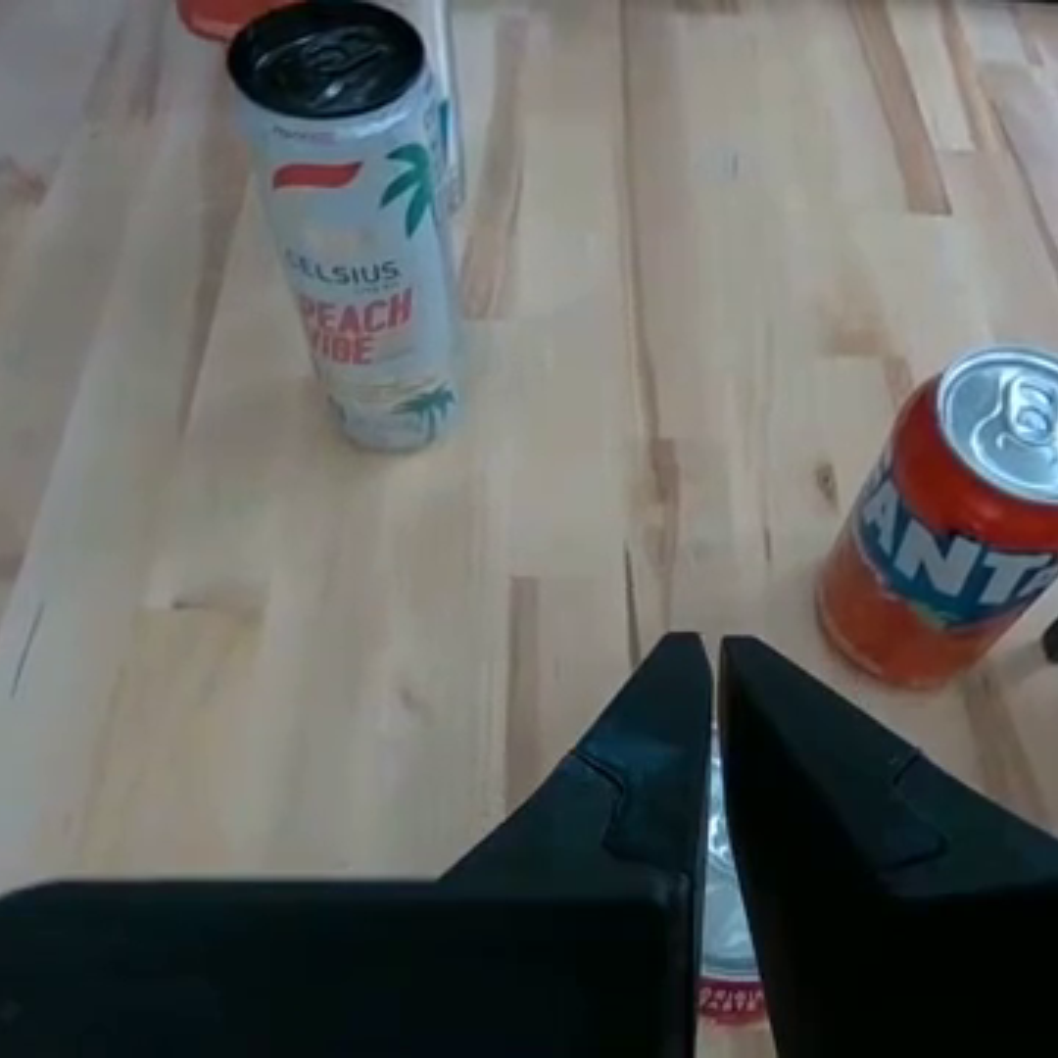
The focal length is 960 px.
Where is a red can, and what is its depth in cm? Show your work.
Location: (983, 509)
Endpoints: (887, 438), (1043, 585)
Size in pixels = sqrt((1043 - 887)^2 + (585 - 438)^2) = 214 px
Real size: about 6.0 cm
Distance = focal length * real size / size in pixels = 960 * 6.0 / 214 = 26.9 cm
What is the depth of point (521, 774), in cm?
32.1
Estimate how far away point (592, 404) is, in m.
0.41
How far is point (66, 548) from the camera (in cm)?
35.0
